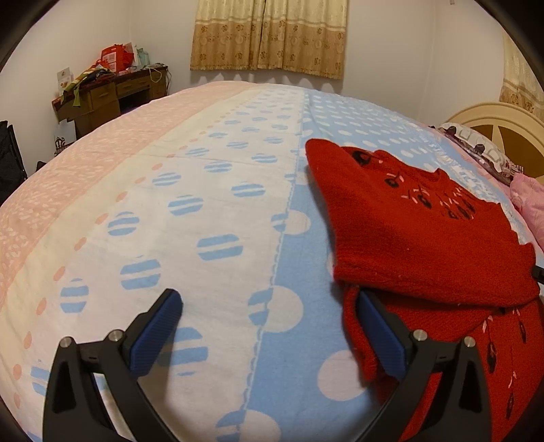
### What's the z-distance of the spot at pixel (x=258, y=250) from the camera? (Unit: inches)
It's roughly 5.5 in from the lens.

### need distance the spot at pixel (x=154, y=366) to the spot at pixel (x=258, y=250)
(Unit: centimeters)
About 9.8 cm.

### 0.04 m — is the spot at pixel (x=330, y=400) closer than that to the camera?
no

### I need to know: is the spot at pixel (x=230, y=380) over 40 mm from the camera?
yes

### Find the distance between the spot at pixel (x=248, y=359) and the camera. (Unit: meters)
I'd estimate 0.089 m.

